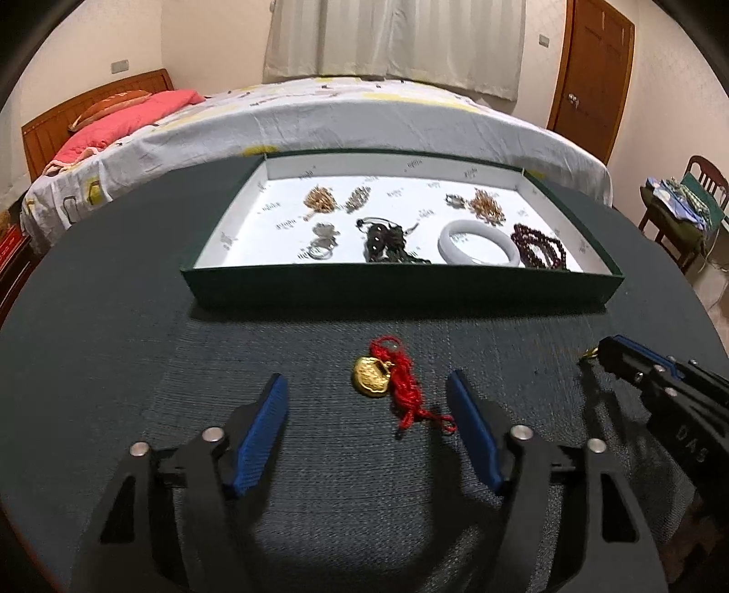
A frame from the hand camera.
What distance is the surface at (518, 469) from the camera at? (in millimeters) 57mm
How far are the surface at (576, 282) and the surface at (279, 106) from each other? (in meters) 0.550m
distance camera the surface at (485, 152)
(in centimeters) 45.1cm
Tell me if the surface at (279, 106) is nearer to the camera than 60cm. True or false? True
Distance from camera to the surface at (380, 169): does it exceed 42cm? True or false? False
